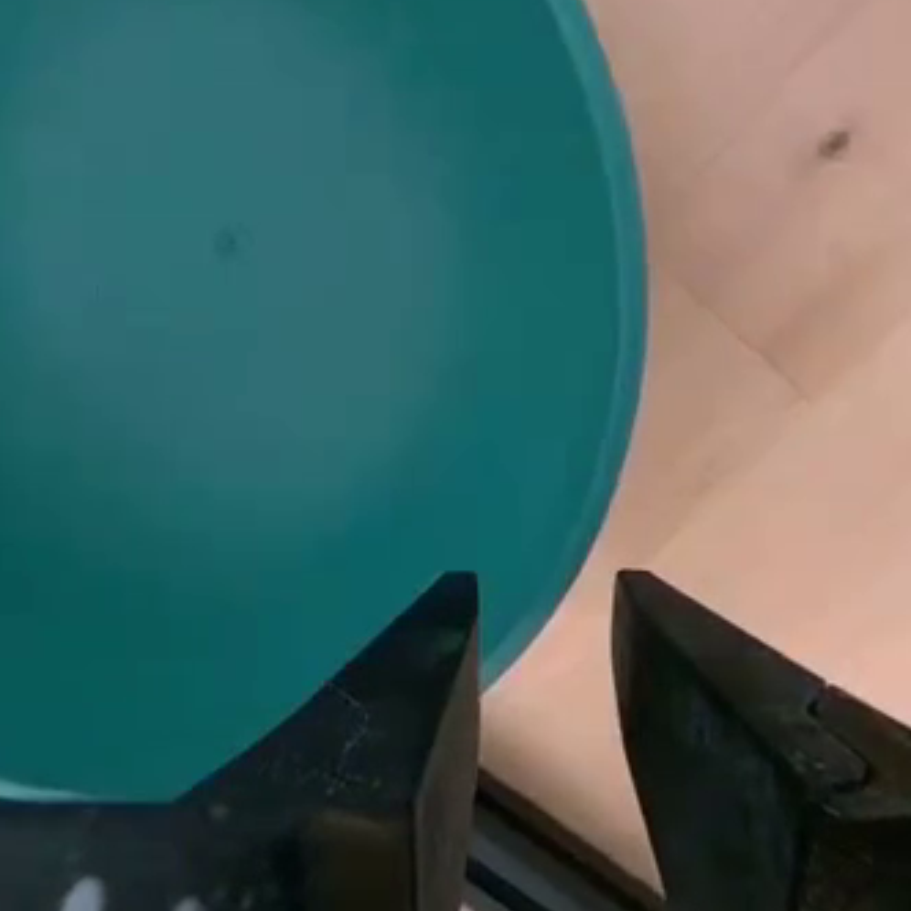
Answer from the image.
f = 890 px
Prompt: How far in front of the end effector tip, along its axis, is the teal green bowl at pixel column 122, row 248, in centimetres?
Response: The teal green bowl at pixel column 122, row 248: 8 cm.

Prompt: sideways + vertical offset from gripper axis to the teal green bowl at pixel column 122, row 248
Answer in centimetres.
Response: You'd move 8 cm left and 4 cm up.

